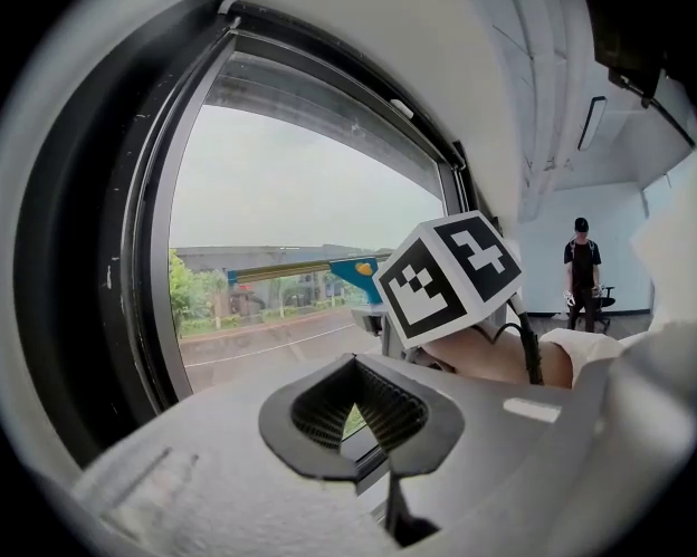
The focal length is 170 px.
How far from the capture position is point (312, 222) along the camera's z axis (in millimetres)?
274

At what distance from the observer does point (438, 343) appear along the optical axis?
11.6cm

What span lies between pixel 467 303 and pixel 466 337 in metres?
0.053

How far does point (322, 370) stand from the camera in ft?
0.277

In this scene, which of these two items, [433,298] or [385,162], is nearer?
[433,298]

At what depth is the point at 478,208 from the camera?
52.6 centimetres

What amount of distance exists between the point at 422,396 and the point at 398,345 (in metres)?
0.069

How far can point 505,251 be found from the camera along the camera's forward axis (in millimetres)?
87

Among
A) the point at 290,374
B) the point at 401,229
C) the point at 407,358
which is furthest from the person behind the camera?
the point at 401,229

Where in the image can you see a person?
(580, 271)

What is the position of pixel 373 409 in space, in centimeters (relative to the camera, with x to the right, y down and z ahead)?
(1.4, 7.5, 8.3)

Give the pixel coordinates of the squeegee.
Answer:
(327,267)

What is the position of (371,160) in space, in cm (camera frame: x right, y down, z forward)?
(5.5, -28.7, 35.4)

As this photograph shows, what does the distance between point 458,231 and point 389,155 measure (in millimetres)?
432

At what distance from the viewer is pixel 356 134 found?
0.320 m

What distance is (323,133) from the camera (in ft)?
0.889

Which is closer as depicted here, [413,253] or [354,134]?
[413,253]

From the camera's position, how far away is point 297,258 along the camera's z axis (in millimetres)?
266

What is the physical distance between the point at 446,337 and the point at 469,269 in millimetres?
60
